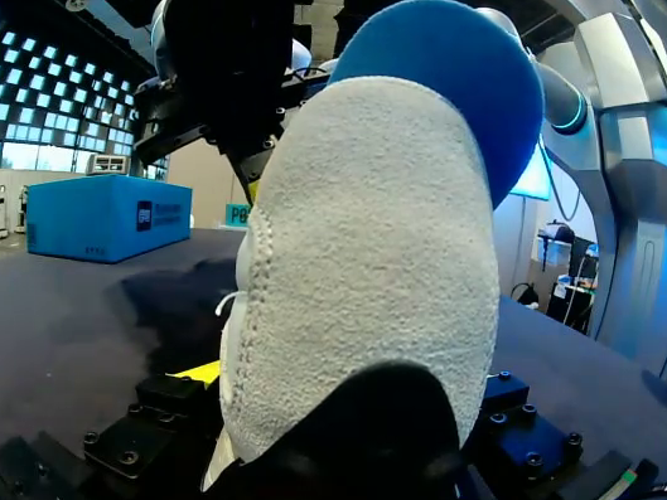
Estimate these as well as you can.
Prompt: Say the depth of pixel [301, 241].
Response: Roughly 6.2 centimetres

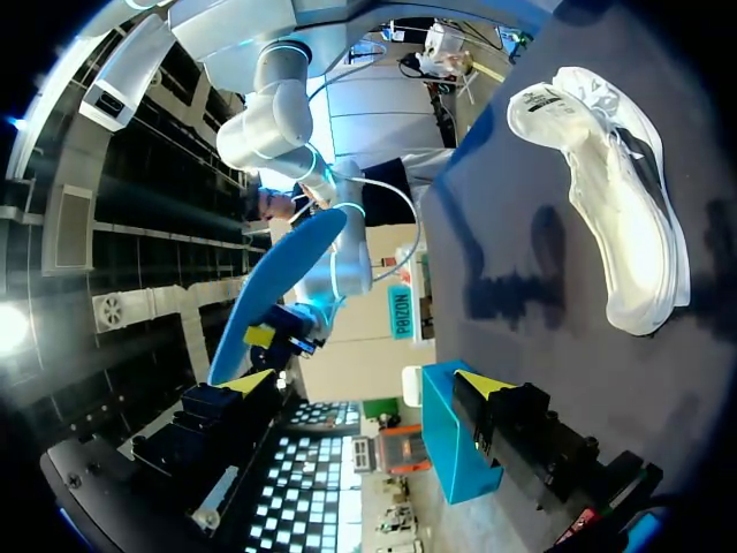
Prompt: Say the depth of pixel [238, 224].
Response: Roughly 601.7 centimetres

